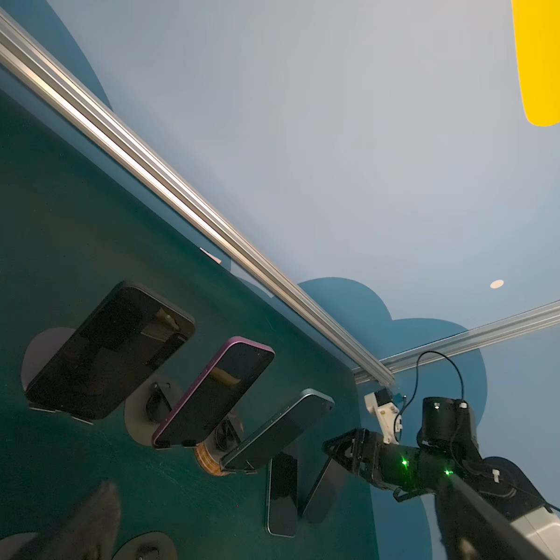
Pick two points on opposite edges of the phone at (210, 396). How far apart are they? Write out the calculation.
Real size ≈ 14.6 cm
Edges: (168, 447), (256, 342)
Size in the image = sqrt((256 - 168)^2 + (447 - 342)^2) = 137 px
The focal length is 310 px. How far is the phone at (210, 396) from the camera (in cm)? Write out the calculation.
Depth = focal length * real size / size in the image = 310 * 14.6 / 137 = 33.0 cm
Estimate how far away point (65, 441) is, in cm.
30.1
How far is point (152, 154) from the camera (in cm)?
40.5
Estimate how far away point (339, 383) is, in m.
0.809
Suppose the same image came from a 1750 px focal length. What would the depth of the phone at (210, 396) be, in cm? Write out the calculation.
Depth = focal length * real size / size in the image = 1750 * 14.6 / 137 = 186.5 cm
